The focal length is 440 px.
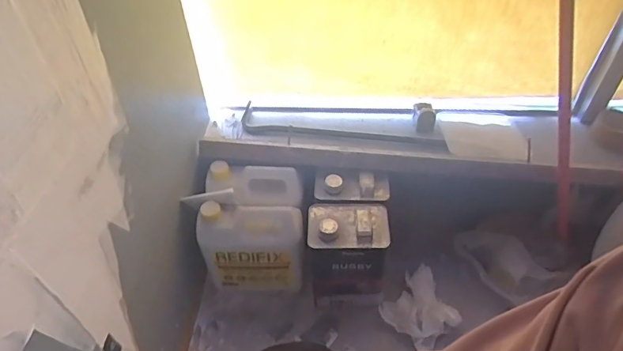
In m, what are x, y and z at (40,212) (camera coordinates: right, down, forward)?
(-0.285, 0.039, 0.462)

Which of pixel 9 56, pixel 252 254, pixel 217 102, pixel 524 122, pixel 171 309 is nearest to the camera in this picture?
pixel 9 56

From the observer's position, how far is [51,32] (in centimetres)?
48.0

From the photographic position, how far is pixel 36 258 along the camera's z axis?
0.47m

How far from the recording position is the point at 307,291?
973mm

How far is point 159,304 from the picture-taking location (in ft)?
2.50

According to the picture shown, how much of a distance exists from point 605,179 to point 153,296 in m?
0.88

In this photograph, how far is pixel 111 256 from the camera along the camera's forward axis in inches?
23.64

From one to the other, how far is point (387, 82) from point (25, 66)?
0.71m

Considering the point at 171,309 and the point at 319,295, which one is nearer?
the point at 171,309

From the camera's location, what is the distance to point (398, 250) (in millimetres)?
1053

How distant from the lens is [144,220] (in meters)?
0.81

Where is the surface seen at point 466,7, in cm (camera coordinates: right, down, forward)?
(29.0, -31.4, 82.0)

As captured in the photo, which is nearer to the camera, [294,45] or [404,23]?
[404,23]

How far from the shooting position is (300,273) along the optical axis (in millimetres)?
902

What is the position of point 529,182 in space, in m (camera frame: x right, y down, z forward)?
(0.442, 0.014, 0.892)

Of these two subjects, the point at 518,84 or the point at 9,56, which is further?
the point at 518,84

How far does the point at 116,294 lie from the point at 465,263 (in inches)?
29.57

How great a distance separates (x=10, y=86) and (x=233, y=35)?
0.68 meters

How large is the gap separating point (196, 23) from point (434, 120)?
62.1 cm

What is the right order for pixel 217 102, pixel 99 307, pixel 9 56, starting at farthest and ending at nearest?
pixel 217 102 > pixel 99 307 > pixel 9 56

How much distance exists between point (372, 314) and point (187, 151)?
1.697 feet

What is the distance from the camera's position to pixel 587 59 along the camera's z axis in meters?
0.90
